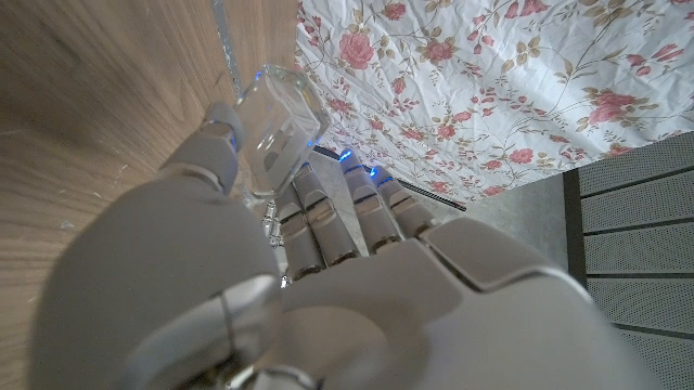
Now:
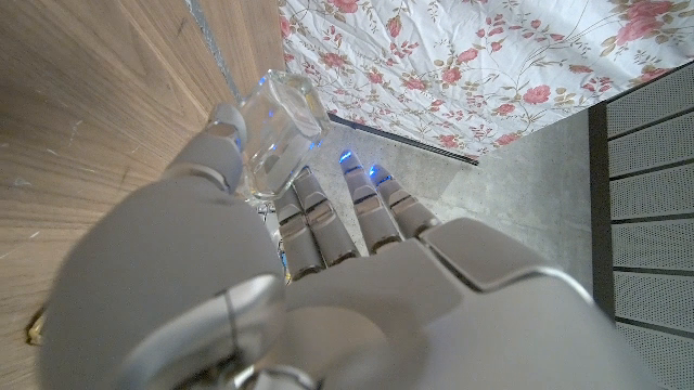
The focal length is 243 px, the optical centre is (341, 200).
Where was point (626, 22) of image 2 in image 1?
[596, 107]
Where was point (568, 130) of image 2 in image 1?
[547, 189]
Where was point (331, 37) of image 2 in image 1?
[339, 86]
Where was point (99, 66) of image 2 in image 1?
[150, 116]
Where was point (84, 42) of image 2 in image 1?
[143, 97]
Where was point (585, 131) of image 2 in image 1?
[561, 192]
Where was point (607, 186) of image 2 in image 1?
[582, 242]
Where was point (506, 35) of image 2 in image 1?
[497, 104]
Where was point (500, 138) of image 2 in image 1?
[487, 189]
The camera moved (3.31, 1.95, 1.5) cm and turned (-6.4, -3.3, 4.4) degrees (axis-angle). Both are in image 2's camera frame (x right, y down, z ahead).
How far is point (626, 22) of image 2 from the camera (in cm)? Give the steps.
Same point in image 1: (596, 107)
Lens distortion: small, but non-square pixels can throw off triangulation
Depth ≈ 42.8 cm
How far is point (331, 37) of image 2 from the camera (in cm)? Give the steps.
Same point in image 1: (339, 86)
Lens distortion: small, but non-square pixels can throw off triangulation
Depth ≈ 60.1 cm
